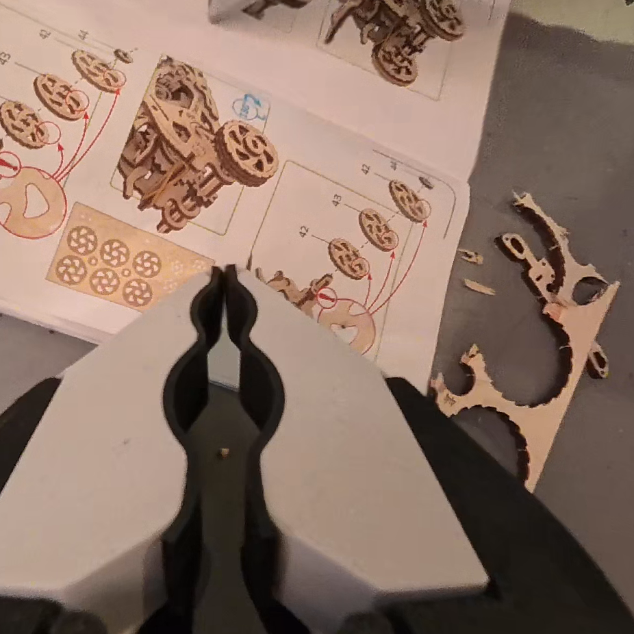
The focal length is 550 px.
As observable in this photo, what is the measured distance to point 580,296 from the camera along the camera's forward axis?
7.99 inches

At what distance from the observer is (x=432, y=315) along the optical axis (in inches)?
7.04

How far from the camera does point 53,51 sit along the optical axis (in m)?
0.144

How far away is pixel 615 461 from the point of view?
0.197 metres

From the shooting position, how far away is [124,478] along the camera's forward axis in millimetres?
73

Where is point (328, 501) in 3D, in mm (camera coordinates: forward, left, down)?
(74, -1, 25)

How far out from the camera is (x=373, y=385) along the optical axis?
0.315 feet

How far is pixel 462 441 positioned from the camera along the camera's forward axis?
0.087 meters

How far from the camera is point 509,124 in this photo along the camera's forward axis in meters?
0.205

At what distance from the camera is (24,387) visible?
12.7 centimetres
